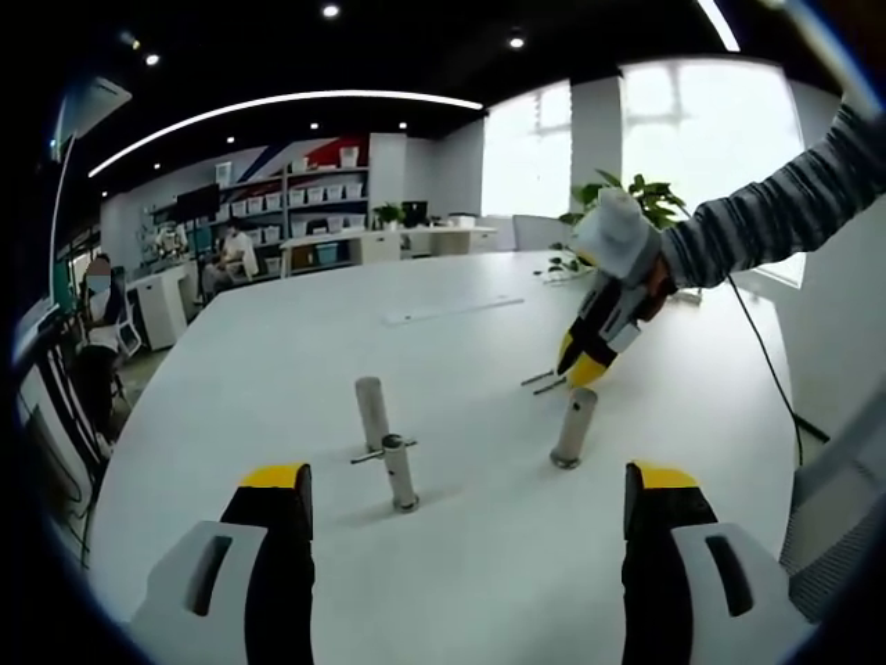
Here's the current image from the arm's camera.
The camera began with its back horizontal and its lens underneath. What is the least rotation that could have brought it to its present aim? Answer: 67 deg
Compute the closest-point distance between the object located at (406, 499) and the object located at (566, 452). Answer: 11 centimeters
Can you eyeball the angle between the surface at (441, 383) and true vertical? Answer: 90 deg
